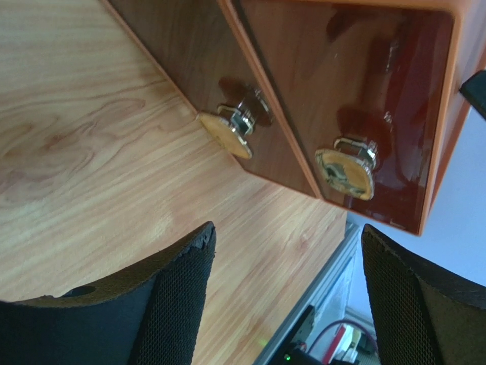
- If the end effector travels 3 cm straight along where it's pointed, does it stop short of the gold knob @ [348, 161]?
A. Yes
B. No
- B.
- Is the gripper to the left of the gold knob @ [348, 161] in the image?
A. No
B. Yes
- B.
